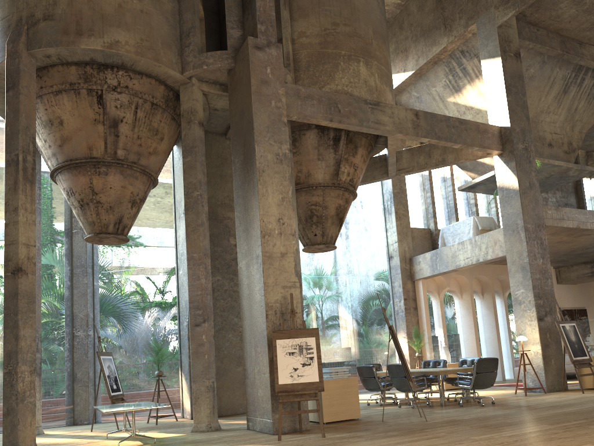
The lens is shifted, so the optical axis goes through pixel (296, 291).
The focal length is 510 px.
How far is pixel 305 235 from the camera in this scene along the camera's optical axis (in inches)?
462

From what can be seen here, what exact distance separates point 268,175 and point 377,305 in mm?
49876

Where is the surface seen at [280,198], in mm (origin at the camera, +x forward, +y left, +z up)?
(8295, 269, 1523)

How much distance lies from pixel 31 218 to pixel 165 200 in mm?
43363

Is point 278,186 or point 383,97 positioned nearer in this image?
point 278,186

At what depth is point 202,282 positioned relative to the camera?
8971mm

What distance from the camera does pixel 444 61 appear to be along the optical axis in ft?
48.1

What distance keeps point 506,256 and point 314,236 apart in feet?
16.6

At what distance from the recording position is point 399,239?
15928 millimetres

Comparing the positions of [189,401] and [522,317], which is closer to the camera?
[189,401]

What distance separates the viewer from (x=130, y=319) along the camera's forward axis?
40949 mm

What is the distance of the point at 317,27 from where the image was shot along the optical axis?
10579 mm

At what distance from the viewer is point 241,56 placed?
8783mm

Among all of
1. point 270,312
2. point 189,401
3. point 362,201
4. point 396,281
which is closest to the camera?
point 270,312

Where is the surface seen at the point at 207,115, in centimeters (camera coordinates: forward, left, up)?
(1078, 188, 372)

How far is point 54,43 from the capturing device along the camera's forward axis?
8231mm

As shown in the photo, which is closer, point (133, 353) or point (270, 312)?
point (270, 312)

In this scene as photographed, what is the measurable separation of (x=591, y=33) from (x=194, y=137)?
38.6 ft

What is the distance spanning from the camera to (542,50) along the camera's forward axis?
13612mm

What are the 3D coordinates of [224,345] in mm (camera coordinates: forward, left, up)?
(11484, 1640, -1211)

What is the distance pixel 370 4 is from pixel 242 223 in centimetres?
633

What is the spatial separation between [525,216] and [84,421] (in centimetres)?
1111

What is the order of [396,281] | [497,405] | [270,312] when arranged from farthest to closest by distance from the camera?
[396,281]
[497,405]
[270,312]
